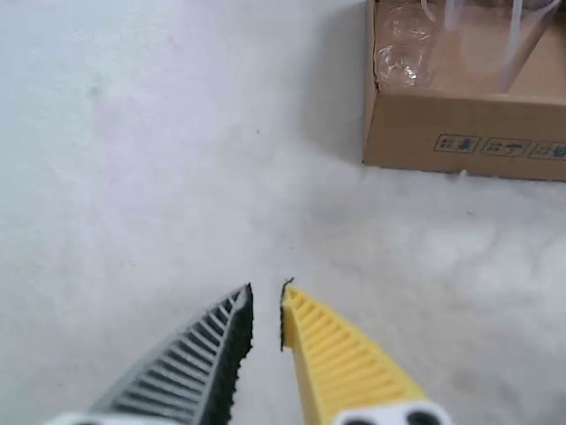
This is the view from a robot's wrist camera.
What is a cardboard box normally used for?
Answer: It is normally used for storing, packing or shipping things.
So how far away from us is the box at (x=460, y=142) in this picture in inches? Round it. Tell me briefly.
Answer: The range from the camera to the box at (x=460, y=142) is 8in.
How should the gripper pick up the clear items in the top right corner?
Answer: Grip them gently and lift them straight up, since they may be fragile or easily crushed.
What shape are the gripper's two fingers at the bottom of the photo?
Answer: They are wedge-shaped, narrowing towards their tips.
